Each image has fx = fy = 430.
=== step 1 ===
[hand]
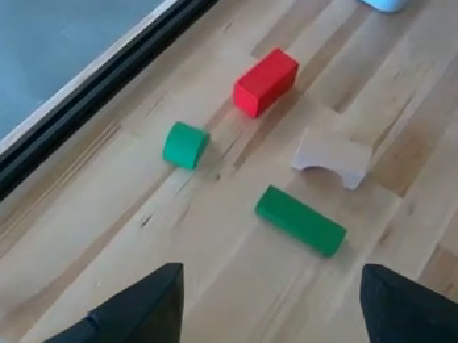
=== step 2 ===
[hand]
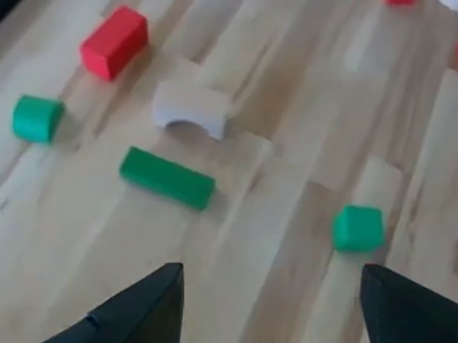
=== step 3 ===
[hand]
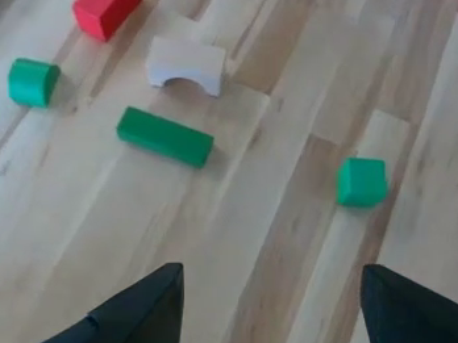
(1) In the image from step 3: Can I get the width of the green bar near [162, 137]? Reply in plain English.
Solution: It's about 2.9 cm across.
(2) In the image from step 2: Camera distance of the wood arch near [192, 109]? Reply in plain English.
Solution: Depth: 35.5 cm.
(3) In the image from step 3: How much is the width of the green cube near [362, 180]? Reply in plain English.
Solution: 3.8 cm
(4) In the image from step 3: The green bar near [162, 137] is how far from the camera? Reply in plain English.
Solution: The green bar near [162, 137] sits about 34.3 cm away.
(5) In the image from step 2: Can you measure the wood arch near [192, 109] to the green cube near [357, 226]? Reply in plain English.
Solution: They're about 16.5 cm apart.
